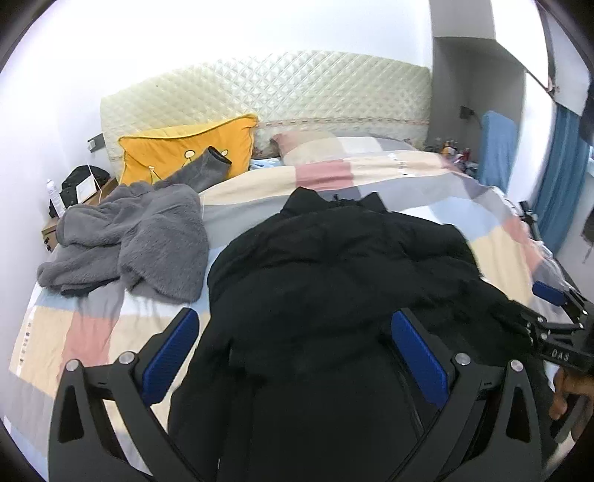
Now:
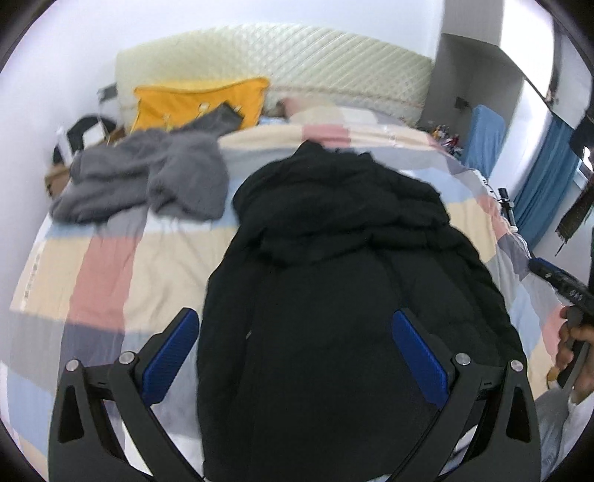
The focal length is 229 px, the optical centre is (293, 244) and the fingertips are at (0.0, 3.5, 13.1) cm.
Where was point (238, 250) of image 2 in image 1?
[202, 364]
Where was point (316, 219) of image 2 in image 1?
[302, 320]
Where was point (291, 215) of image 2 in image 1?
[267, 318]
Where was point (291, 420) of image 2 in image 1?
out of view
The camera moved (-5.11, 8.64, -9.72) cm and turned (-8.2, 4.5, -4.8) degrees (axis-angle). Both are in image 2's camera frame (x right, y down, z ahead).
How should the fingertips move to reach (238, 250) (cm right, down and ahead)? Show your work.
Same point in image 1: (202, 364)
Lens distortion: too large to triangulate
Estimated depth ≈ 34.1 cm
Right of the camera ≈ -8.4 cm
Down from the camera ≈ 0.9 cm
From the fingertips = (right, down, depth) − fingertips = (-8.4, 0.9, 34.1) − (0.0, 3.5, 13.1) = (-8.4, -2.6, 21.0) cm
Is that point where the fingertips would close? no
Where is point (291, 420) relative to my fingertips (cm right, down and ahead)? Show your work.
Same point in image 1: out of view, so can't triangulate
Estimated depth ≈ 18.8 cm
Right of the camera ≈ -0.2 cm
Down from the camera ≈ 18.4 cm
From the fingertips = (right, down, depth) − fingertips = (-0.2, 18.4, 18.8) − (0.0, 3.5, 13.1) = (-0.2, 14.9, 5.7) cm
Is that point where the fingertips would close? no
